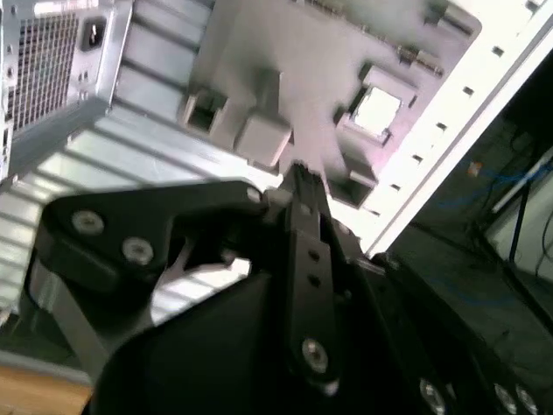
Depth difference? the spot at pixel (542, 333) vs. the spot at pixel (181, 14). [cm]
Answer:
Roughly 152.2 cm.
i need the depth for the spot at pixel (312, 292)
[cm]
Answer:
Maybe 8.1 cm.
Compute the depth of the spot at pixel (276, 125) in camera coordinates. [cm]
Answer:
Approximately 20.5 cm.
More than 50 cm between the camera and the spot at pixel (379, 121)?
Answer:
No
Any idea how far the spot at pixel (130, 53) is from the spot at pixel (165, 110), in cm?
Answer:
I get 5.9 cm.
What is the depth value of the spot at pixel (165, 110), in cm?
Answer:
34.7 cm.
